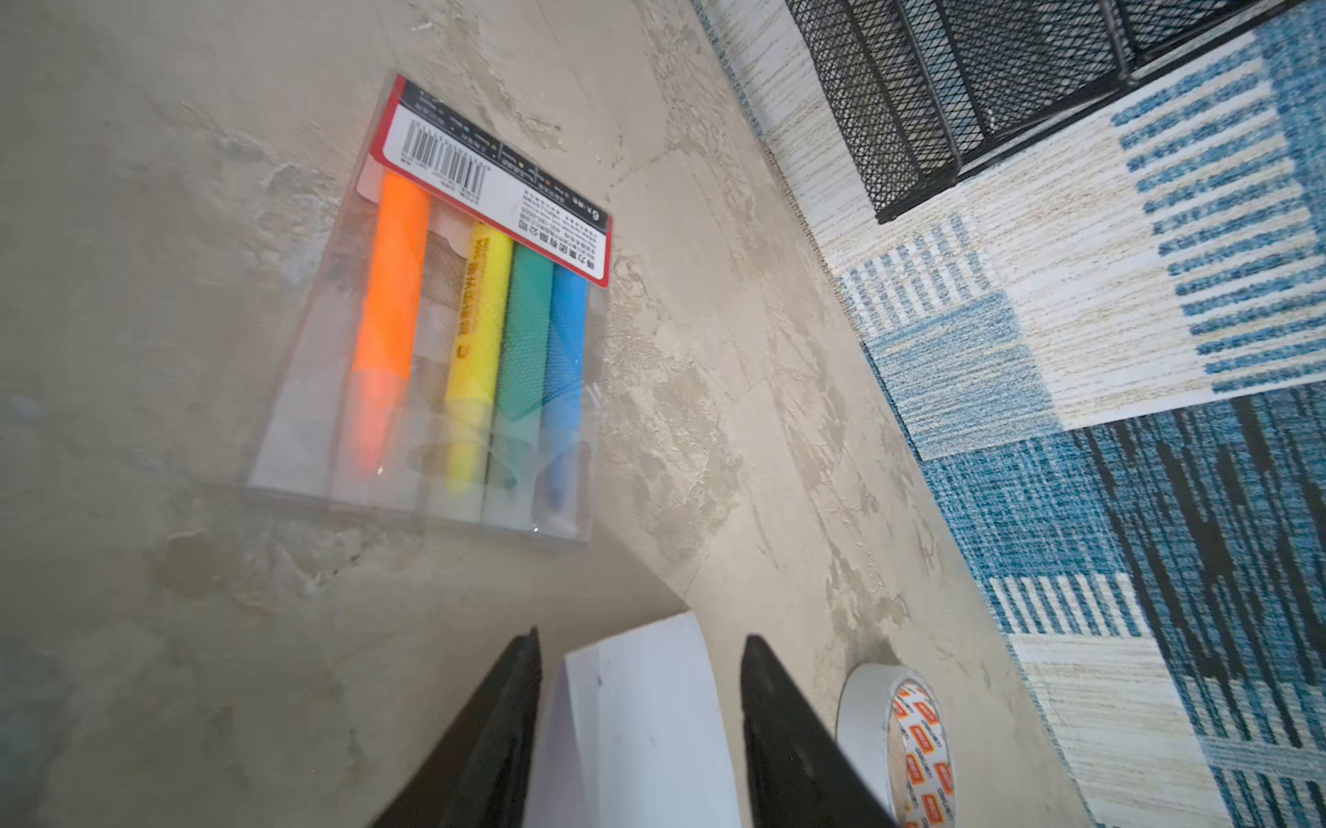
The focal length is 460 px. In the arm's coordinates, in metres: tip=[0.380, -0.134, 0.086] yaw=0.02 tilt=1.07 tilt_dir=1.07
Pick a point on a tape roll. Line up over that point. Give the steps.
Tape roll: pixel (886, 694)
Going straight down, the gripper lands at: (475, 649)
Offset right in the picture ≈ 0.219 m
Offset up in the picture ≈ -0.029 m
Picture right, in the arm's axes = (cos(yaw), sin(yaw)) = (cos(0.02), sin(0.02)) = (1.000, 0.020)
Picture up, in the arm's axes = (-sin(yaw), cos(yaw)) = (-0.020, 1.000)
Move = offset right · picture right + offset up · picture up = 0.219 · (1.000, 0.020) + (-0.029) · (-0.020, 1.000) = (0.220, -0.025) m
Target = tip + move = (0.380, -0.134) + (0.220, -0.025) = (0.600, -0.159) m
Length of the move = √(0.220² + (-0.025)²) = 0.221 m
Lined up before the move (within 0.02 m)? 0.221 ≥ 0.02, so no
